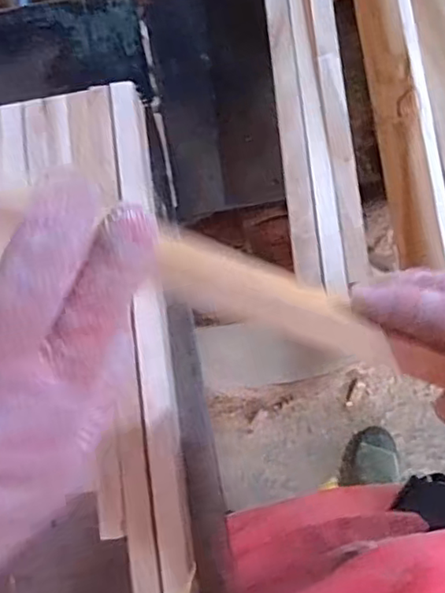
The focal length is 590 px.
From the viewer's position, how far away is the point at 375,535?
637 mm

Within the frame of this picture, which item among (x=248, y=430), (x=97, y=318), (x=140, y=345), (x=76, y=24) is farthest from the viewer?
(x=248, y=430)

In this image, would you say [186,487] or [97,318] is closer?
[97,318]

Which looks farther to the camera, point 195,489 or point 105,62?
point 105,62

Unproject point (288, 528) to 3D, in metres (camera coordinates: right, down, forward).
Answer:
(0.080, 0.271, 0.705)

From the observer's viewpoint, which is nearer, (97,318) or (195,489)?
(97,318)

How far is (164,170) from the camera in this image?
1.813 feet

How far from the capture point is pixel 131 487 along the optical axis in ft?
1.542

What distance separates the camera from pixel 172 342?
0.529m

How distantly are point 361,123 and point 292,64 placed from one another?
0.294 ft

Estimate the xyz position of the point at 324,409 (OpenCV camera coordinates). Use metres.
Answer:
(0.231, 0.251, 1.321)

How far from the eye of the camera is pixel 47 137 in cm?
51.4

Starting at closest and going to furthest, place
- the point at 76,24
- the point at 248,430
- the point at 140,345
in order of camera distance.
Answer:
the point at 140,345, the point at 76,24, the point at 248,430

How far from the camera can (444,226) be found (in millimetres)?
475

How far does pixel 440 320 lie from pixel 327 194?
22.2 cm

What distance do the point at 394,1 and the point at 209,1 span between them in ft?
0.602

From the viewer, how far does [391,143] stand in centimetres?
50.6

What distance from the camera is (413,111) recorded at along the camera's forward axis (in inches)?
19.06

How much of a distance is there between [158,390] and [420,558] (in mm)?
272

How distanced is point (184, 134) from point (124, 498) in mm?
319

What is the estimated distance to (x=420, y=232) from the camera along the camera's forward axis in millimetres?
484

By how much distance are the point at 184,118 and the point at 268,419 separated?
0.912 metres

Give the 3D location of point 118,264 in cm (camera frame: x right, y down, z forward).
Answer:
(-3.8, -1.2, 22.3)
